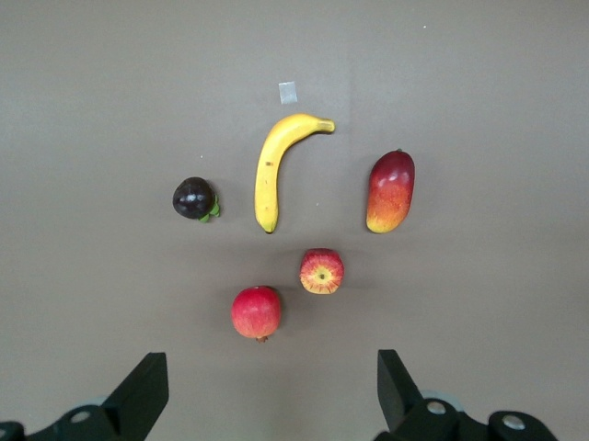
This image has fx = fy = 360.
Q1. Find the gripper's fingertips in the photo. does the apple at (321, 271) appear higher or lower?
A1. higher

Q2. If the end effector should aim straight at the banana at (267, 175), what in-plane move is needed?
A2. 3.4cm to the left, then 10.3cm up

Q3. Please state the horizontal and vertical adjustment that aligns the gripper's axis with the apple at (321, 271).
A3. 4.5cm to the right, then 3.6cm down

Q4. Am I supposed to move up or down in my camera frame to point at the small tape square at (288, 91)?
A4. up

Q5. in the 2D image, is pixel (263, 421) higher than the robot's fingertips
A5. no

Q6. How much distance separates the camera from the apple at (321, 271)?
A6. 51.5cm

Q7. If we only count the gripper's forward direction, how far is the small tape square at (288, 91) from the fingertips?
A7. 38.5cm

